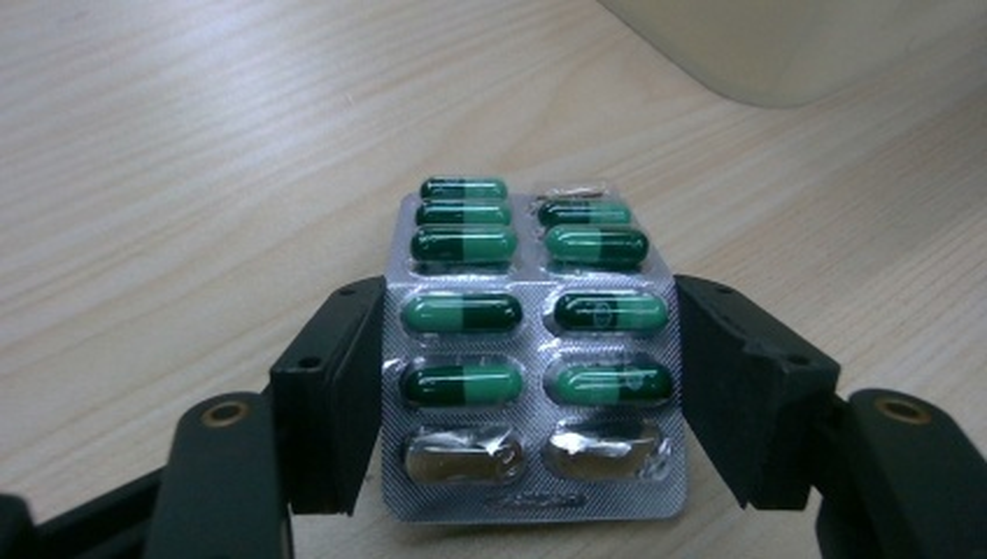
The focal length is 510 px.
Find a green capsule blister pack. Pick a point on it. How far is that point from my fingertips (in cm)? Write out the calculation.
Where the fingertips would meet: pixel (539, 308), depth ≈ 11.2 cm
Green capsule blister pack: pixel (531, 436), depth ≈ 8.5 cm
Ahead = object depth - fingertip depth = 8.5 - 11.2 = -2.7 cm
Right of the fingertips ≈ -0.4 cm
Down from the fingertips ≈ 2.0 cm
Straight-line distance = √(ahead² + right² + down²) = √((-2.7)² + (-0.4)² + 2.0²) = 3.4 cm
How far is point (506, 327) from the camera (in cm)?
8.7
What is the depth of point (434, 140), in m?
0.155
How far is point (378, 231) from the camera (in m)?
0.138
